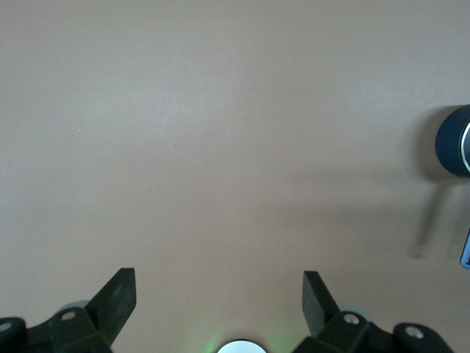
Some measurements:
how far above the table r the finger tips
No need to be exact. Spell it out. Four hundred ninety-eight millimetres
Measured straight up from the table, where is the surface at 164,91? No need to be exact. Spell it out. Zero millimetres
